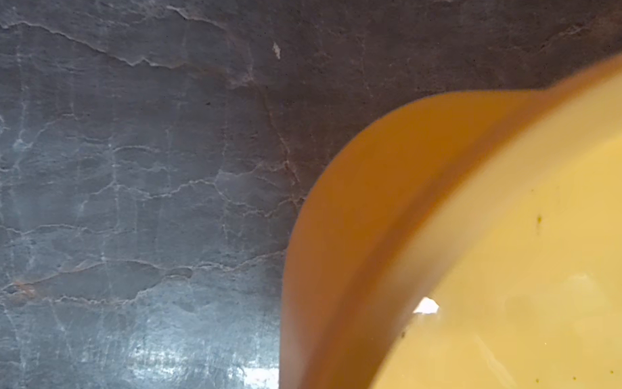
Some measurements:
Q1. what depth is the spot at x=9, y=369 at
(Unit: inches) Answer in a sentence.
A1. From the viewpoint of this photo, the spot at x=9, y=369 is 7.5in away.

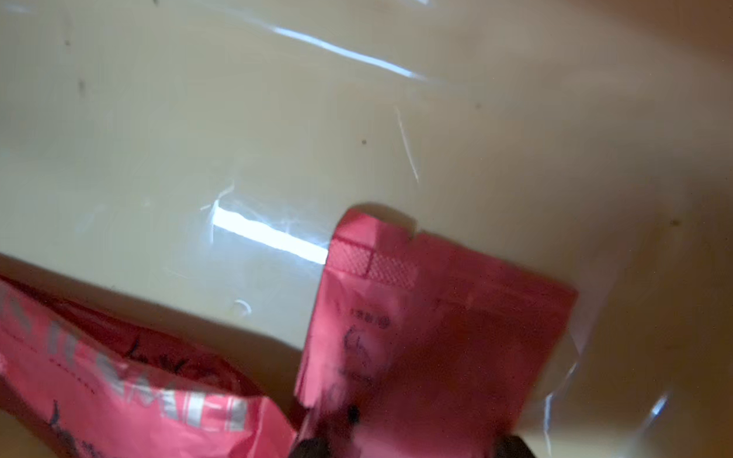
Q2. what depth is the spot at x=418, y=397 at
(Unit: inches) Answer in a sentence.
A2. From the viewpoint of this photo, the spot at x=418, y=397 is 3.7in away.

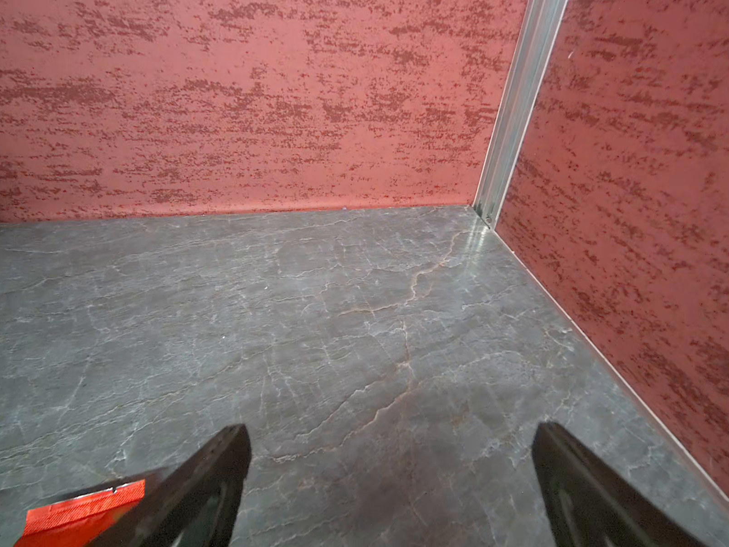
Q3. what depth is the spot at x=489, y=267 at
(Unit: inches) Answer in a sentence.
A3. From the viewpoint of this photo, the spot at x=489, y=267 is 14.0in away.

